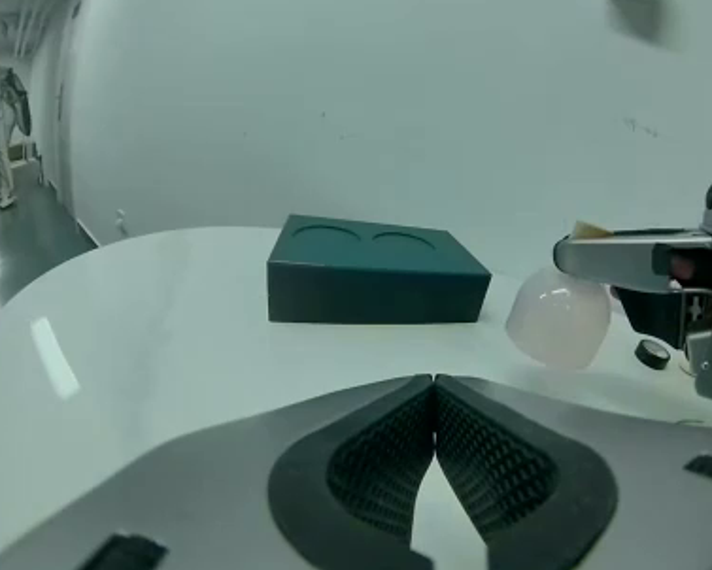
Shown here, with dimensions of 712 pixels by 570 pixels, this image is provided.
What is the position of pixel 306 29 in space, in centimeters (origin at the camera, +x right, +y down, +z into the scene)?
(-14.2, -55.1, 49.0)

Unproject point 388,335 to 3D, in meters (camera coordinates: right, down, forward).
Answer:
(0.033, 0.054, 0.307)

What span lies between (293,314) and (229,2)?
91.2 centimetres

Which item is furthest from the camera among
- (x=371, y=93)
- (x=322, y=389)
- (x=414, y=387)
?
(x=371, y=93)

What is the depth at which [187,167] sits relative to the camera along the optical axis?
855 mm

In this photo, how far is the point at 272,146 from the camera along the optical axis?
0.641m

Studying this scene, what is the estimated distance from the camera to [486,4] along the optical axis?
0.302 metres

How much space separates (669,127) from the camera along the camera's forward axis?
0.749 ft

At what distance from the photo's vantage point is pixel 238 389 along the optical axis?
9.17 inches

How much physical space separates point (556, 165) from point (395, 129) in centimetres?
29.7

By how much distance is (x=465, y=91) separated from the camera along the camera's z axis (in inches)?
15.11

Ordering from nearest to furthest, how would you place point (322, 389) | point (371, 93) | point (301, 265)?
1. point (322, 389)
2. point (301, 265)
3. point (371, 93)

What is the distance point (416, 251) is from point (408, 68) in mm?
361

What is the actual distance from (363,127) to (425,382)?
1.736ft

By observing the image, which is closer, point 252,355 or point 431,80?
point 252,355

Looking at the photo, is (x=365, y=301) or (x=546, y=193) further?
(x=546, y=193)

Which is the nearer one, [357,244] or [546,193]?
[357,244]

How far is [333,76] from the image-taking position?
50.0 cm

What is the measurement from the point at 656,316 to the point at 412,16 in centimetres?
58.8

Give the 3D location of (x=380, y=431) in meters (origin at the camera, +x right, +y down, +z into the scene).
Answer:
(0.006, 0.042, 0.079)

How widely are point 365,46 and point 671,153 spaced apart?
0.597 meters

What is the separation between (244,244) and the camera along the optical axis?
0.454 meters

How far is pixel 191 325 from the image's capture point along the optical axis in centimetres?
28.6
